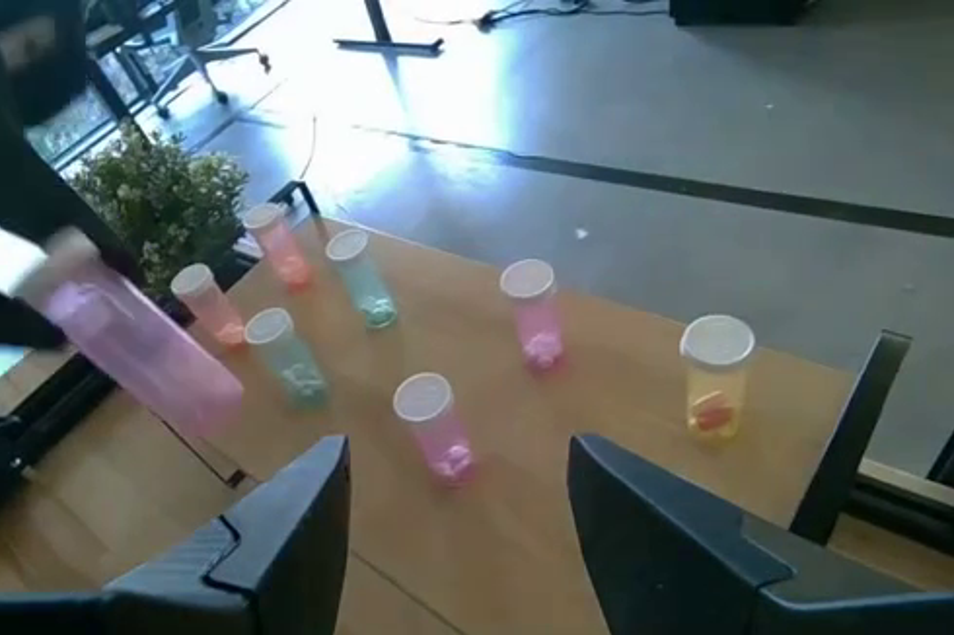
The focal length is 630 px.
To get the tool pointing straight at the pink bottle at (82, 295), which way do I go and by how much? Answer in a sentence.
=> To point right at the pink bottle at (82, 295), I need to shift 3.7 inches left and 0.5 inches up.
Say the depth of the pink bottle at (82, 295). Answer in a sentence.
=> The pink bottle at (82, 295) is at a depth of 6.2 inches.
